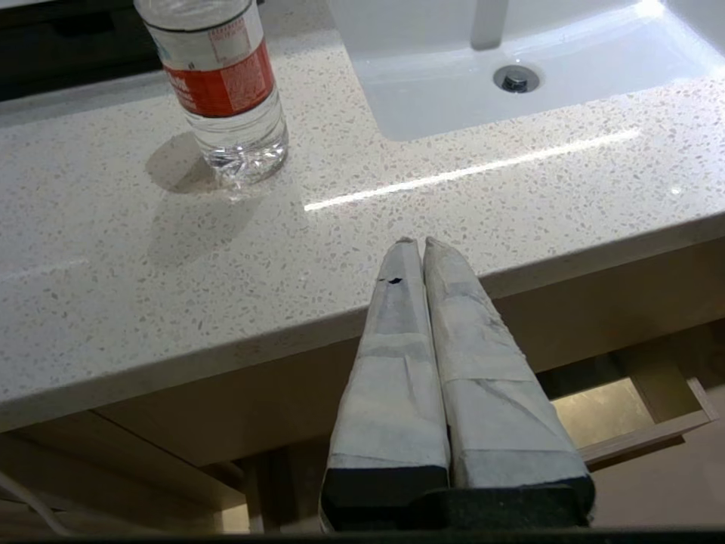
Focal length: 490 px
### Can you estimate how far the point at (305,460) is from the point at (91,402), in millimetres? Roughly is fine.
576

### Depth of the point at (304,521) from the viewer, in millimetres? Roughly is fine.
780

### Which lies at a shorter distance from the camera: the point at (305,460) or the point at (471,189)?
point at (471,189)

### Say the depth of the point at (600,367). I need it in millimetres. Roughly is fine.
926

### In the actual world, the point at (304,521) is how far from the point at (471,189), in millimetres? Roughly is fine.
649

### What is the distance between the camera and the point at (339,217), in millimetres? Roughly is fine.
346

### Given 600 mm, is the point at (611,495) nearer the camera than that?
Nope

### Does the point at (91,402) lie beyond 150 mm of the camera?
Yep

